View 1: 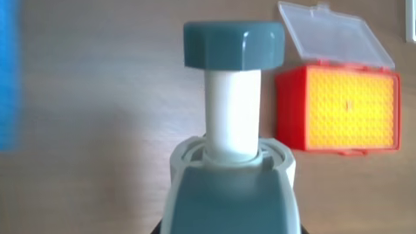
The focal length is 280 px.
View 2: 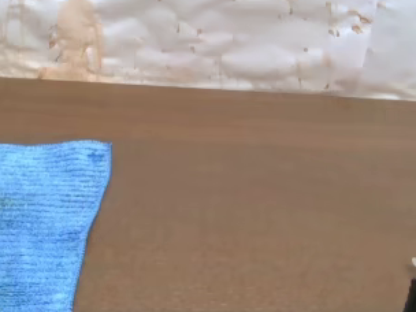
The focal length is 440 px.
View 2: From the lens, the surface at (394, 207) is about 42.6 cm away.
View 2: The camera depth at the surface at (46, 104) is 53.1 cm.
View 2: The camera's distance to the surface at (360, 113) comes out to 59.6 cm.
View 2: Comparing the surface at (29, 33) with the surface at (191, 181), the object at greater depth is the surface at (29, 33).
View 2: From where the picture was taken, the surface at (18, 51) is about 57.8 cm away.
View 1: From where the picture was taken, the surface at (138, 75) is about 26.9 cm away.
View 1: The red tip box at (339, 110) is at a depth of 28.0 cm.
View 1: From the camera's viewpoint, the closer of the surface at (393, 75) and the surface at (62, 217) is the surface at (62, 217).
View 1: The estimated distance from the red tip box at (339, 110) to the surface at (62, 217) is 27.5 cm.
